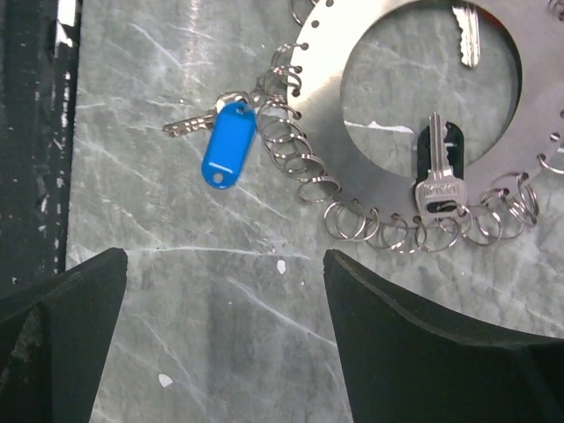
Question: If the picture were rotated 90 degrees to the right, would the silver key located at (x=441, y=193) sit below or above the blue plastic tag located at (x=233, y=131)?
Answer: below

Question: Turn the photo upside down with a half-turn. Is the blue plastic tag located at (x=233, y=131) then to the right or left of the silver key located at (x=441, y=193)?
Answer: right

